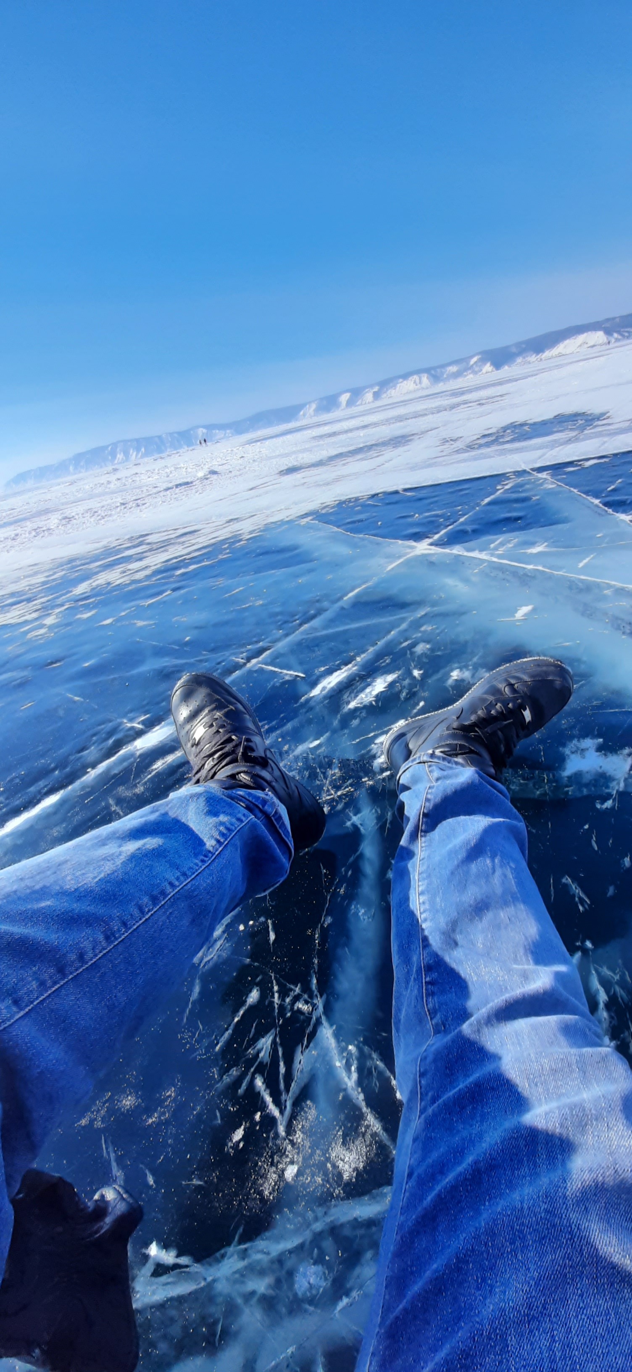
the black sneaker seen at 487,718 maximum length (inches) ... 10.6
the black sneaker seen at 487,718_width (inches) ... 4.3
